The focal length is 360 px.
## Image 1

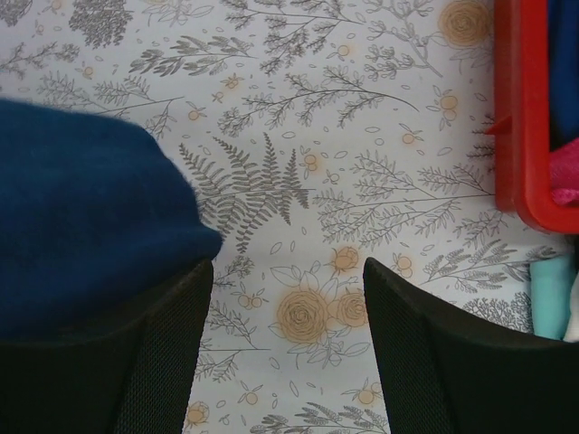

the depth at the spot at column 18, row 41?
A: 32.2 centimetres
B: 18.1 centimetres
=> A
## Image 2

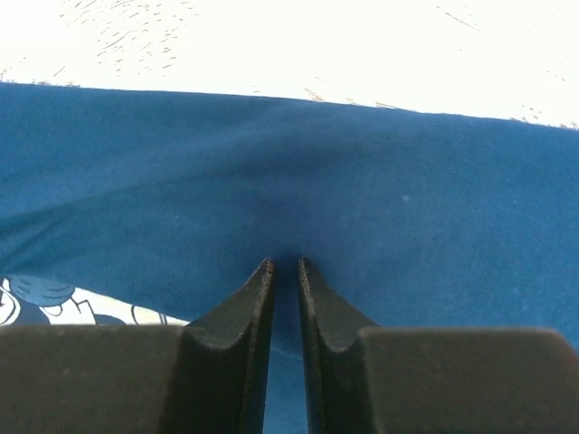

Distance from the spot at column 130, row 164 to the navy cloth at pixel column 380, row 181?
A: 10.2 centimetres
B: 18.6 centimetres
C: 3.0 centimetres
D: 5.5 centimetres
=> A
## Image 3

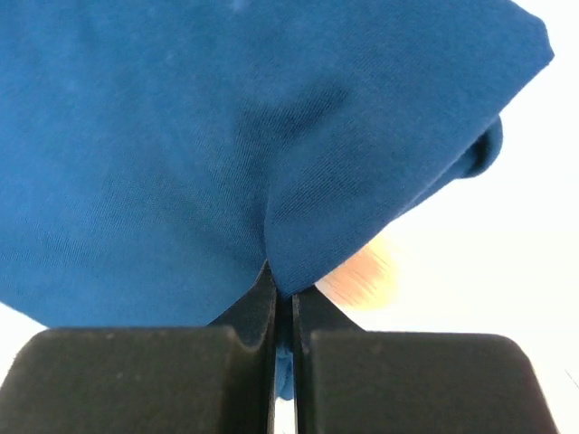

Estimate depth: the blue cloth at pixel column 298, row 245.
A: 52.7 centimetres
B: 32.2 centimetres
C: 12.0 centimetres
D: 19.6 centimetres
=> C
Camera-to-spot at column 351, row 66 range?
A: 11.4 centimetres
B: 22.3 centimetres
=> A
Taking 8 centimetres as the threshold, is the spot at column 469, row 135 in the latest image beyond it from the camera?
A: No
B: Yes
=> B
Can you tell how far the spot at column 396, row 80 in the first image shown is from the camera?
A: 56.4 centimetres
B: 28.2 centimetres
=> B
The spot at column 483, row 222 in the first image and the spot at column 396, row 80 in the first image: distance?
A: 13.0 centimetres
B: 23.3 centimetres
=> A
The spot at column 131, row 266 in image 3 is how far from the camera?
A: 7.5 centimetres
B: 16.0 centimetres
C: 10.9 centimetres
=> B
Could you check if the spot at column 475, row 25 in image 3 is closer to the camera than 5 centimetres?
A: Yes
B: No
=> B
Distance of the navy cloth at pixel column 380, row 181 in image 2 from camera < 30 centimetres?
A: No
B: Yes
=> B
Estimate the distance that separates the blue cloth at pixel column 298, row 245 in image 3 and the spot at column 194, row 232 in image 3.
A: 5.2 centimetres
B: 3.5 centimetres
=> A
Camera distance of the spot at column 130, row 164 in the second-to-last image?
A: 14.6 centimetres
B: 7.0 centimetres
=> A
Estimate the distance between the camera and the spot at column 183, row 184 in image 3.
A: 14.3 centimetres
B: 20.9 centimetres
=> A
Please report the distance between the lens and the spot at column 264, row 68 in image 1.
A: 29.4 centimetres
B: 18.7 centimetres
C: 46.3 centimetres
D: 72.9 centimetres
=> A
